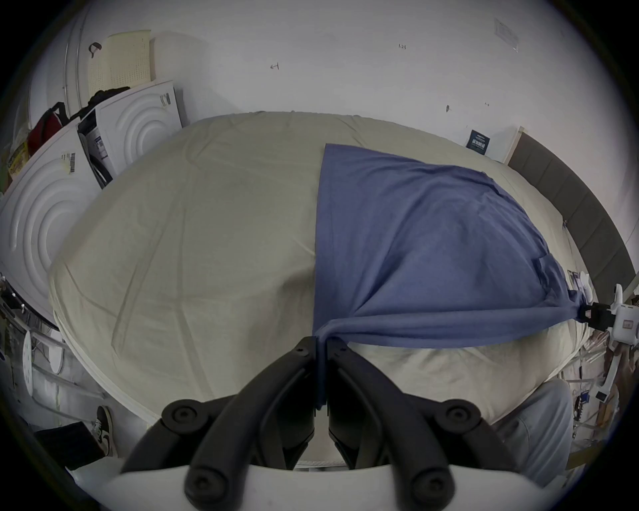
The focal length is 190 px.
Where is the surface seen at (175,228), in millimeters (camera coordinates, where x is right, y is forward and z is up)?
(-219, 232, 42)

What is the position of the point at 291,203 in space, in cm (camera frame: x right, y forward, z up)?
(-4.2, 26.9, 7.8)

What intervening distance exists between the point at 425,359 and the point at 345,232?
17.5 centimetres

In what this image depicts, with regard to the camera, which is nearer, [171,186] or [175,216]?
[175,216]

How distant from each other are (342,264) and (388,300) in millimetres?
63

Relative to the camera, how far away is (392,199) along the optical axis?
0.28 metres

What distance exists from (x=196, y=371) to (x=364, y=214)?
10.83 inches

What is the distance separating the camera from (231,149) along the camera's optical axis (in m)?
0.40

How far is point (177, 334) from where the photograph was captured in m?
0.15

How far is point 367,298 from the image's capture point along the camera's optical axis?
185 mm

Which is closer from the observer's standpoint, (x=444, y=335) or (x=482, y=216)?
(x=444, y=335)

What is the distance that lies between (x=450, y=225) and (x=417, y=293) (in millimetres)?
156

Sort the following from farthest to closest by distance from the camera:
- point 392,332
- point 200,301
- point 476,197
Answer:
point 476,197, point 200,301, point 392,332

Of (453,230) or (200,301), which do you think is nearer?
(200,301)

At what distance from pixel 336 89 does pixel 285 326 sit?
110.3cm

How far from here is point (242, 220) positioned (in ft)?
0.80

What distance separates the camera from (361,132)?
531 mm

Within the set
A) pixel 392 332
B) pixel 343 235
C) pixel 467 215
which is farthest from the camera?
pixel 467 215

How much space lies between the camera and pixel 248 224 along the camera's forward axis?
0.24 m

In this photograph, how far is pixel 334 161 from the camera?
1.143 ft

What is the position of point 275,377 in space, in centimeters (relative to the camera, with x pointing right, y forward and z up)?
(-1.8, 6.6, -4.9)

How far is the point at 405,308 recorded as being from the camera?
0.574 feet

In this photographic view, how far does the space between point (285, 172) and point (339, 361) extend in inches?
12.89
